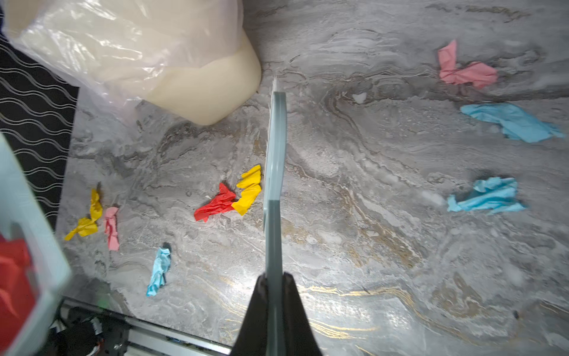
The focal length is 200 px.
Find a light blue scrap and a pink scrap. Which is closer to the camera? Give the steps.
Light blue scrap: pixel (495, 192), depth ≈ 24.3 cm
Pink scrap: pixel (111, 233), depth ≈ 48.2 cm
Comparison: 24.3 < 48.2
Closer: light blue scrap
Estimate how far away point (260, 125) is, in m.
0.389
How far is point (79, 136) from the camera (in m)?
0.595
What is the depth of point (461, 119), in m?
0.280
